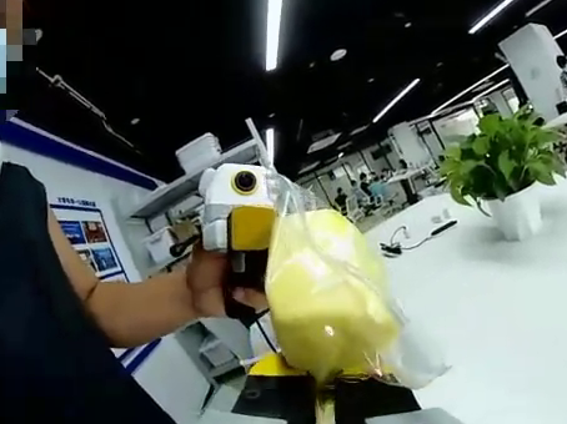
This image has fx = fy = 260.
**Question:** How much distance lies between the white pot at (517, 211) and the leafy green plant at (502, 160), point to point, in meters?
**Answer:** 0.16 metres

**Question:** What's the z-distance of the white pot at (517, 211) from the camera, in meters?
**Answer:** 0.44 metres

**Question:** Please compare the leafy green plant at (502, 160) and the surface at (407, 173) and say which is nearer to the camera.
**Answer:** the leafy green plant at (502, 160)

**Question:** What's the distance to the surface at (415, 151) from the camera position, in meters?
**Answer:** 5.41 metres

